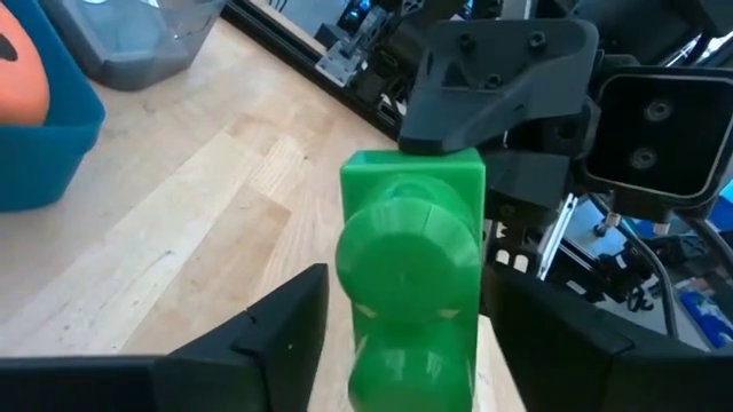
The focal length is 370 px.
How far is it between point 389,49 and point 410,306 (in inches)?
20.05

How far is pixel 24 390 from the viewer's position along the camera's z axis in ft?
0.117

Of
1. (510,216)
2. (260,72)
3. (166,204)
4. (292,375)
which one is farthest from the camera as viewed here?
(260,72)

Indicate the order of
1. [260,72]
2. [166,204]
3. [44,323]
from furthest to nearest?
[260,72], [166,204], [44,323]

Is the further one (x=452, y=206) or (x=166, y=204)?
(x=166, y=204)

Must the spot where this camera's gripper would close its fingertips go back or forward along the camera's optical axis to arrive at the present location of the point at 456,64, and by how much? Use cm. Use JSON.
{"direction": "forward", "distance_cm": 2.7}

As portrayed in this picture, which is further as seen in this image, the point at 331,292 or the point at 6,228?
the point at 331,292

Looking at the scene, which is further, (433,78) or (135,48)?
(135,48)

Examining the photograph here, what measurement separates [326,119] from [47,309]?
37.2 centimetres

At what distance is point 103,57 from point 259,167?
5.62 inches

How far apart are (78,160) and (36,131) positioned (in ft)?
0.110

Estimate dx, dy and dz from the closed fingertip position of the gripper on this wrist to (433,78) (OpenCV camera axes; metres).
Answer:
(0.011, -0.063, 0.014)

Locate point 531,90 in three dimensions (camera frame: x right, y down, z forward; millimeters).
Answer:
(52, -38, 119)

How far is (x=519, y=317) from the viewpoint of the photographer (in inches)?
3.35

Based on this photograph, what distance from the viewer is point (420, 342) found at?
0.082 metres

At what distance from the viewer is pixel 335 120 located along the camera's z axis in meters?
0.507

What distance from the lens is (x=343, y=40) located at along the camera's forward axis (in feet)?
2.176

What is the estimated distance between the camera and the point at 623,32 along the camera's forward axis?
7.11 inches

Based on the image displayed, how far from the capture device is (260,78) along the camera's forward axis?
1.511 feet

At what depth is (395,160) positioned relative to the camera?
86 millimetres

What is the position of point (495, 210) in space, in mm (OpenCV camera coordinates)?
(50, 0, 147)

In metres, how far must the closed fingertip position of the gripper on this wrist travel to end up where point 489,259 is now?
0.077

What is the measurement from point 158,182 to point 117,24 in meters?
0.125

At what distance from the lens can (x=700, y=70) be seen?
129 mm

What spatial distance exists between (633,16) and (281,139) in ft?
1.035

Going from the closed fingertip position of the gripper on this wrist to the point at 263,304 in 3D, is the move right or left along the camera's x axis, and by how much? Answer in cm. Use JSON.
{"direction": "left", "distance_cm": 3.2}

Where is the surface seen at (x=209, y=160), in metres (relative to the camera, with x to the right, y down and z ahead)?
(-0.136, -0.041, 0.313)
